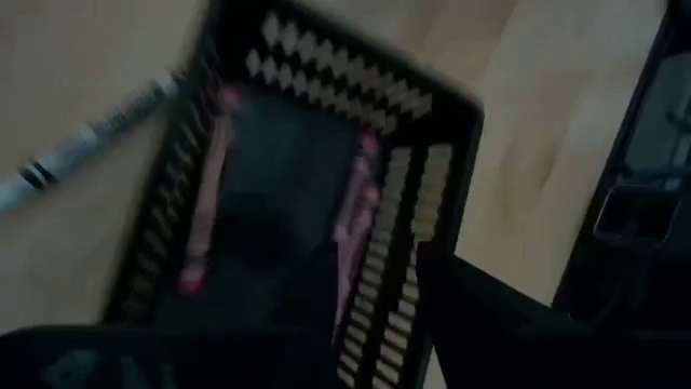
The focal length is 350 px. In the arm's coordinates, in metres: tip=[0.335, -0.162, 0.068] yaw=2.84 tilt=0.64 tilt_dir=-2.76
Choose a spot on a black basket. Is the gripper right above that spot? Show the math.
Black basket: at (272, 47)
Spot straight below the gripper: (302, 243)
Gap right in the image ≈ -0.025 m
Gap up in the image ≈ 0.076 m
Image right, in the arm's axes = (cos(yaw), sin(yaw)) = (cos(2.84), sin(2.84)) = (-0.955, 0.297)
Image up, in the arm's axes = (-sin(yaw), cos(yaw)) = (-0.297, -0.955)
Move = gap right × image right + gap up × image up = -0.025 × (-0.955, 0.297) + 0.076 × (-0.297, -0.955) = (0.001, -0.080) m
Target = tip + move = (0.335, -0.162) + (0.001, -0.080) = (0.336, -0.242) m
Distance to move = √(0.001² + (-0.080)²) = 0.080 m
Lined up (within 0.02 m)? 0.080 ≥ 0.02, so no
